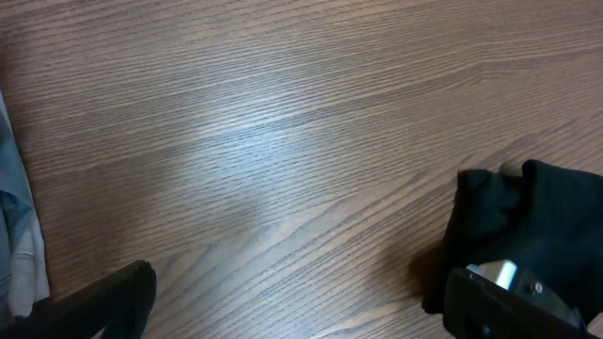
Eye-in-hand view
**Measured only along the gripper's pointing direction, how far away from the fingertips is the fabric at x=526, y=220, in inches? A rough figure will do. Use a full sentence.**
The along-axis distance from the fingertips to the fabric at x=526, y=220 works out to 8 inches.

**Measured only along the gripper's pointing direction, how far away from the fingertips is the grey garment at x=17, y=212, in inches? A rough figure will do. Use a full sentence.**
The along-axis distance from the fingertips to the grey garment at x=17, y=212 works out to 4 inches.

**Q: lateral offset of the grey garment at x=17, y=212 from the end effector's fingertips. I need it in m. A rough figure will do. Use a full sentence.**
The lateral move that lines the hand up with the grey garment at x=17, y=212 is 0.18 meters left.

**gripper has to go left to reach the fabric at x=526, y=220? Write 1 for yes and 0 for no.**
0

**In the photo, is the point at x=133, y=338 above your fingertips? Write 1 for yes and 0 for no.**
0.

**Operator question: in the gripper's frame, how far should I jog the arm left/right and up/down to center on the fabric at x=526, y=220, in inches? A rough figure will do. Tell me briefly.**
The gripper should go 10 inches right and 5 inches down.

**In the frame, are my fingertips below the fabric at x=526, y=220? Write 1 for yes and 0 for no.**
1.

